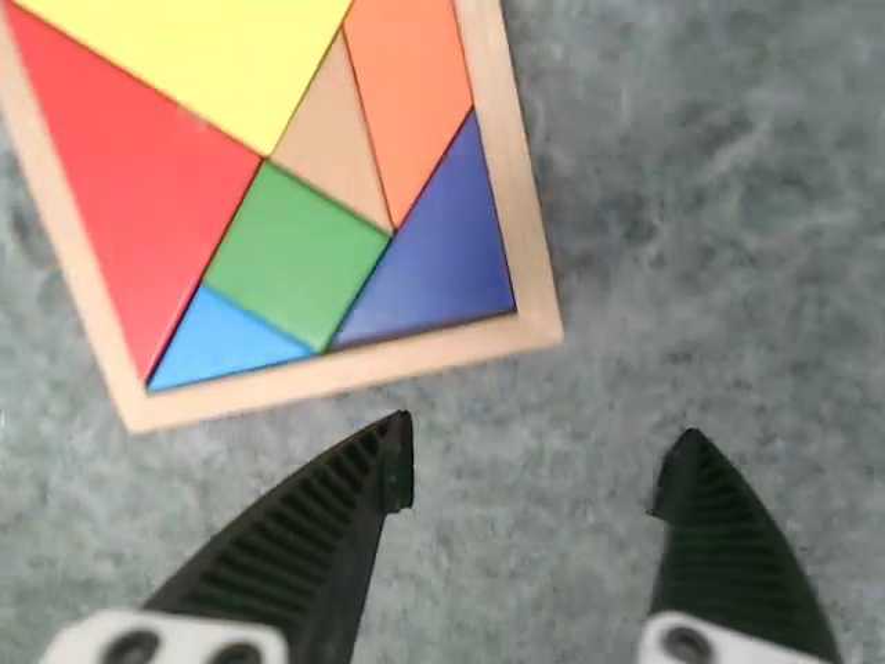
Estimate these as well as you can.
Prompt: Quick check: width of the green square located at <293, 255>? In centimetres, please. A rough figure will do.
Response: roughly 4 centimetres

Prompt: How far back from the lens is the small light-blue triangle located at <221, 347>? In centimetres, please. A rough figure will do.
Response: About 18 centimetres from the camera.

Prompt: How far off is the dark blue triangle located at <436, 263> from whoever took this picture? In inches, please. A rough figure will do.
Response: It's roughly 7 inches from the lens.

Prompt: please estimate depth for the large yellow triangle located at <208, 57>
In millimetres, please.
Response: Roughly 160 millimetres.

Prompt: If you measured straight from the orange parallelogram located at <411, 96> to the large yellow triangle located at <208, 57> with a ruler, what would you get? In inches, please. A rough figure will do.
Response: I'd say 2 inches.

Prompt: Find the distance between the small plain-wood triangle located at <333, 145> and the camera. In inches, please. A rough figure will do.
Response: The depth is 6 inches.

